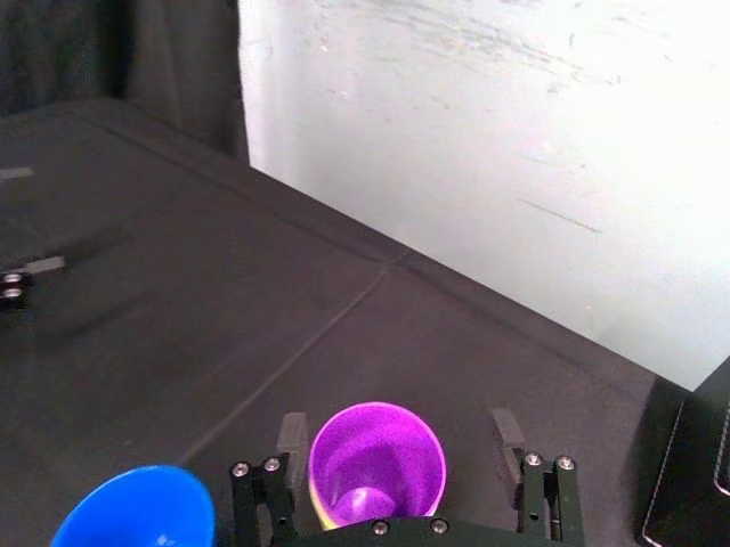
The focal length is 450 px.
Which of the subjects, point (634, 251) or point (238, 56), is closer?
point (634, 251)

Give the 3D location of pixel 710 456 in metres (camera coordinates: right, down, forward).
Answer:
(0.189, 0.098, 0.248)

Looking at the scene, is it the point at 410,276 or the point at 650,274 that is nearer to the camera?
the point at 410,276

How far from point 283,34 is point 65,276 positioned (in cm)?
59.1

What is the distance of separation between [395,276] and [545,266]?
13.73 inches

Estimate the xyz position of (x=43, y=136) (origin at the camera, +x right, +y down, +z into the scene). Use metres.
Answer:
(-0.439, -0.195, 0.600)

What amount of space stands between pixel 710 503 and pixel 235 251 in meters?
0.413

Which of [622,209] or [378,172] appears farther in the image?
[378,172]

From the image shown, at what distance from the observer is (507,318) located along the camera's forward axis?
1.360 feet

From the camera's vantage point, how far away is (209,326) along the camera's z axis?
38.3 centimetres

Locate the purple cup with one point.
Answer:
[376, 460]

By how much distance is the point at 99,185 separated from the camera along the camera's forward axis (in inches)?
20.71

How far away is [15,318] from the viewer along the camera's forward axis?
0.372 metres

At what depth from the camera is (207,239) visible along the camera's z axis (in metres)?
0.467

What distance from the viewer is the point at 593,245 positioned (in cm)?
62.7

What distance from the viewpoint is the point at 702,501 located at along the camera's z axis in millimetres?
232

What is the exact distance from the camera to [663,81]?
48.4 centimetres

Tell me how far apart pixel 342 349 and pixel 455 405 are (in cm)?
10.1
